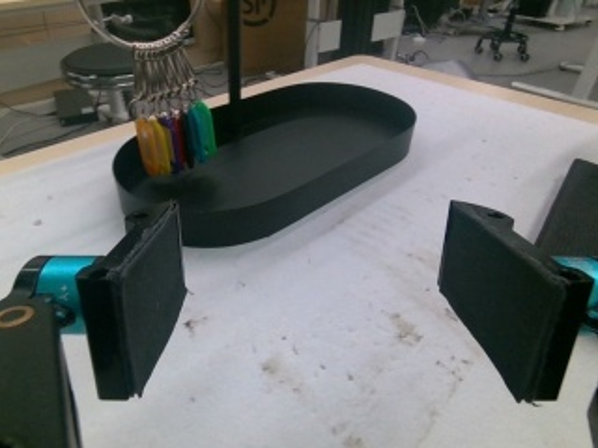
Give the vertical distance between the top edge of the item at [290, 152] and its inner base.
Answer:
3 centimeters.
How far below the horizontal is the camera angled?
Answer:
37°.
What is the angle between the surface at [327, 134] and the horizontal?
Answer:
1°.
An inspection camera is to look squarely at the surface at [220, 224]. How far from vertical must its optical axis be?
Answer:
89°.
